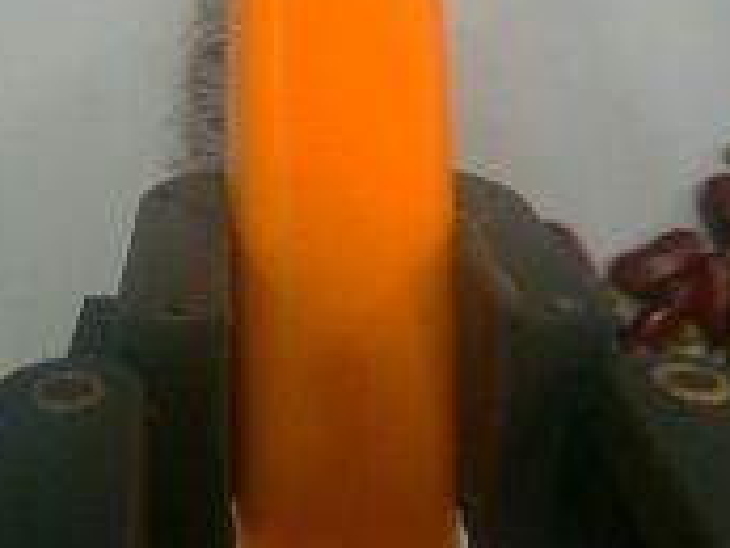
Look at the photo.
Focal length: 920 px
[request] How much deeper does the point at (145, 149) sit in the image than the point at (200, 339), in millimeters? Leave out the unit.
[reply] 92
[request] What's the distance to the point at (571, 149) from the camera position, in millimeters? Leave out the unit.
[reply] 165
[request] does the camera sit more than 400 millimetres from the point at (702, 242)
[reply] No.
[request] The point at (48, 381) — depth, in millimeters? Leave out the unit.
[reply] 72
